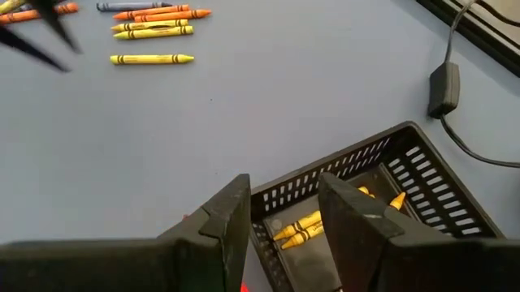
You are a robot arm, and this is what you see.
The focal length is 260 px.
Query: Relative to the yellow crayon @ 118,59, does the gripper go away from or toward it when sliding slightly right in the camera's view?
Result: away from
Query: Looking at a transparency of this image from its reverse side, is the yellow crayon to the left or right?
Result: right
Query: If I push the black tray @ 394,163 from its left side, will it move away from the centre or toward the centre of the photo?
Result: away from the centre
